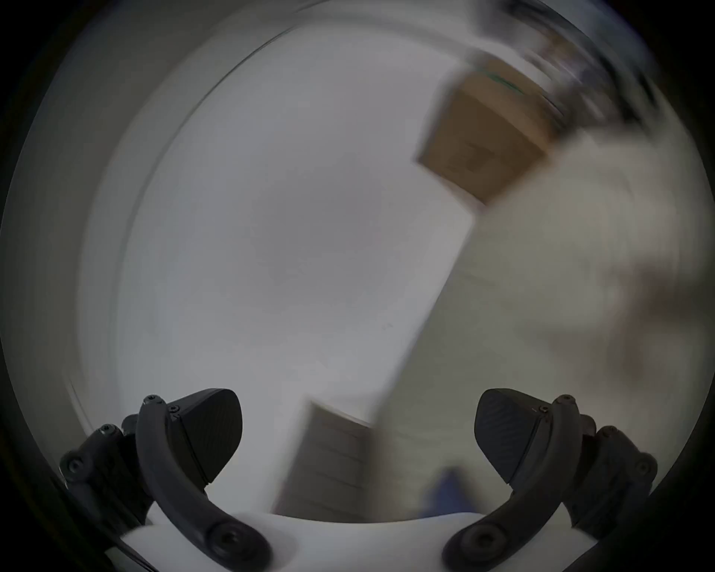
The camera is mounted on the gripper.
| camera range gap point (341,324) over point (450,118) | 45.2 cm. |
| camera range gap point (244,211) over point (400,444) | 48.8 cm. |
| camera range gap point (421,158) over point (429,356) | 25.2 cm. |
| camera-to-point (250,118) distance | 106.2 cm. |
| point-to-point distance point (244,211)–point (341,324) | 89.0 cm. |
